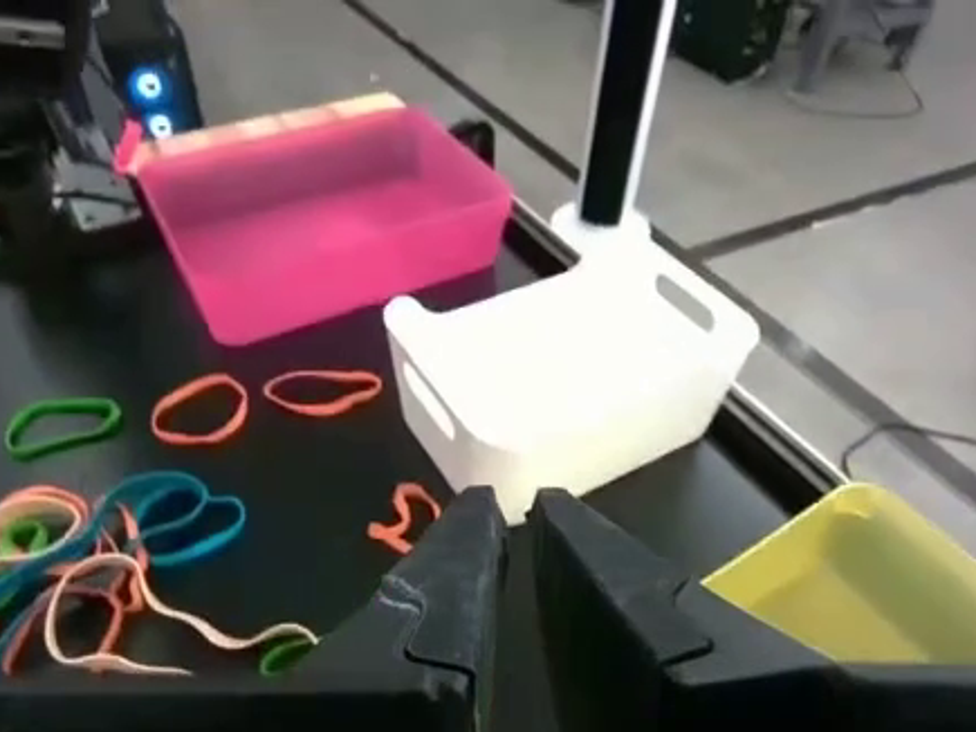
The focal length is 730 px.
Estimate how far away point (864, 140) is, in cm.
266.8
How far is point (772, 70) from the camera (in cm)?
312.9
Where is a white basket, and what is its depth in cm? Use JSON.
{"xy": [566, 378], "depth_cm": 49.8}
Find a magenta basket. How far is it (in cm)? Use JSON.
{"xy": [321, 216], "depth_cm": 65.0}
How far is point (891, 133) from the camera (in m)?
2.72
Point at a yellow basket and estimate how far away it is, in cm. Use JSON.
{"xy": [860, 582], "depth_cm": 37.9}
